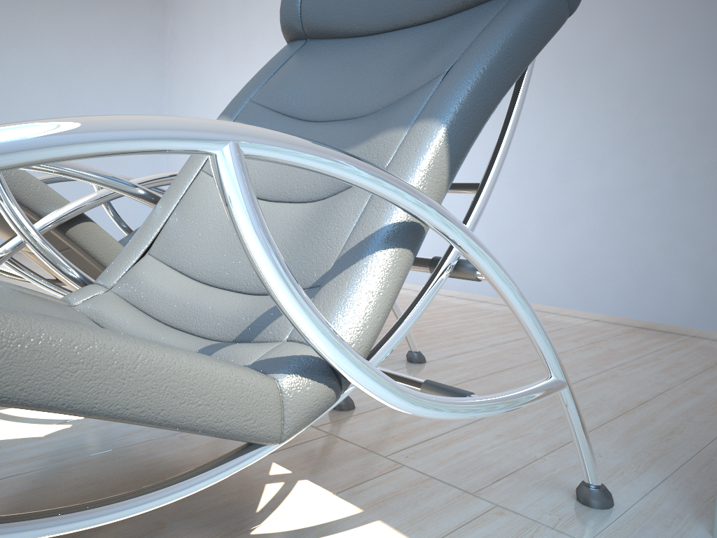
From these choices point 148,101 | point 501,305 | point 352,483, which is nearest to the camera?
point 352,483

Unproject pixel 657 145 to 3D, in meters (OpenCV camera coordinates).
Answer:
(1.54, -0.64, 3.20)

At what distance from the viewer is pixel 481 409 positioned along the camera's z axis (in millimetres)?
916

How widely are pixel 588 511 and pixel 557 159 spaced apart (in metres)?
2.68

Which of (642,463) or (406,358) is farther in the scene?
(406,358)

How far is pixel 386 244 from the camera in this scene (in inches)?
32.3

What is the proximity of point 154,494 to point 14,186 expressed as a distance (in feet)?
3.29

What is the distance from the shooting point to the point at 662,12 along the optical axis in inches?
124

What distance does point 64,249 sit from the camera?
5.17ft

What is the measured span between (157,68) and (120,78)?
43 cm

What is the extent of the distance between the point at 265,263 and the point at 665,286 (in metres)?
3.09

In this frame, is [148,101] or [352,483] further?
[148,101]

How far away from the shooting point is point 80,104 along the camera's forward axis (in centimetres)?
607

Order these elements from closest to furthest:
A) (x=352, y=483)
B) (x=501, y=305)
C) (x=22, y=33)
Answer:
(x=352, y=483) → (x=501, y=305) → (x=22, y=33)

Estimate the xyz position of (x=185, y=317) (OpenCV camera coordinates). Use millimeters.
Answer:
(-286, 80, 1026)

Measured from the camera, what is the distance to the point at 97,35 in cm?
612

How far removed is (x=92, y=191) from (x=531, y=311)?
6.08 meters

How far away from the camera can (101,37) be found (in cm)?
615

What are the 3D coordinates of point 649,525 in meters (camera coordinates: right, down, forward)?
(0.56, 0.50, 1.21)

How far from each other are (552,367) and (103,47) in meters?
6.31

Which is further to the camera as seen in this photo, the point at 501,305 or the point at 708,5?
the point at 501,305

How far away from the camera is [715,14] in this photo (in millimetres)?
2981

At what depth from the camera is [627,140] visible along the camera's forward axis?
3.30m
